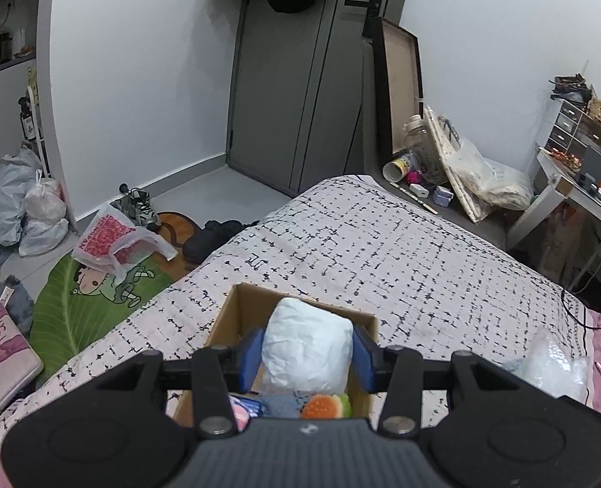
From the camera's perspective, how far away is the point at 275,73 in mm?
1266

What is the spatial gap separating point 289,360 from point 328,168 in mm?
1289

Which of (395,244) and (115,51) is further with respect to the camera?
(115,51)

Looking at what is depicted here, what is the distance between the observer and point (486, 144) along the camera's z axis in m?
0.916

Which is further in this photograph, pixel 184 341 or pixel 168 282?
pixel 168 282

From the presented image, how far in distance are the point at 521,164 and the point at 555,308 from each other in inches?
24.65

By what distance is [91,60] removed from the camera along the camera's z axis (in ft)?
2.558

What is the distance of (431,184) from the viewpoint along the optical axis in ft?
2.707

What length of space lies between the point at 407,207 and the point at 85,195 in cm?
118.4

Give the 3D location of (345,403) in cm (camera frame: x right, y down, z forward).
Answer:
(4.2, 15.2, 26.8)

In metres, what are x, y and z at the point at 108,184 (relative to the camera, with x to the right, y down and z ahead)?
(-0.808, -0.260, 1.122)

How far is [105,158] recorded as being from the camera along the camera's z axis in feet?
3.469

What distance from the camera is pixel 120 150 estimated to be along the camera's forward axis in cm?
109.8

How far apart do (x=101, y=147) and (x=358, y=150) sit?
1.048m

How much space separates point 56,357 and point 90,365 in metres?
0.629

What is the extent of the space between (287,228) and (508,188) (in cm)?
62.1

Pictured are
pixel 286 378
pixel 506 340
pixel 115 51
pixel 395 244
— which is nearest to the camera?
pixel 286 378

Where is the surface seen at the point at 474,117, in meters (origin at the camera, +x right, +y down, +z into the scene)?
(0.600, -0.448, 0.900)

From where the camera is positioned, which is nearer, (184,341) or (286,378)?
(286,378)

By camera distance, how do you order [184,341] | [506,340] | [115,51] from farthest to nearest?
[115,51], [506,340], [184,341]

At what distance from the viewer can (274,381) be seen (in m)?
0.132

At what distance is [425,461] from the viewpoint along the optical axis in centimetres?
4.5

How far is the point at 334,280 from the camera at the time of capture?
1.505 ft
